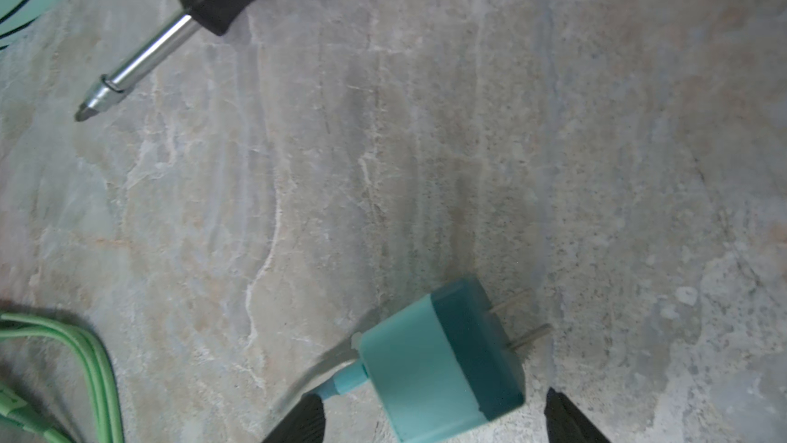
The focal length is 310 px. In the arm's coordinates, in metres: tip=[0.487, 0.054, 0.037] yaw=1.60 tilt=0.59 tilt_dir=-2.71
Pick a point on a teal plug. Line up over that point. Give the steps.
Teal plug: pixel (439, 363)
Going straight down, the gripper lands at: (430, 406)
Error right in the picture ~ 0.002 m
Error up in the picture ~ 0.013 m
Picture right, in the arm's axes = (cos(yaw), sin(yaw)) = (cos(1.60), sin(1.60)) = (-0.029, 1.000)
Picture up, in the arm's axes = (-sin(yaw), cos(yaw)) = (-1.000, -0.029)
Move = error right * picture right + error up * picture up = 0.002 * (-0.029, 1.000) + 0.013 * (-1.000, -0.029) = (-0.013, 0.002) m
Target = tip + move = (0.487, 0.054) + (-0.013, 0.002) = (0.474, 0.056) m
Distance to move = sqrt((-0.013)**2 + 0.002**2) = 0.013 m
Lined up before moving (within 0.02 m)? 0.013 < 0.02, so yes
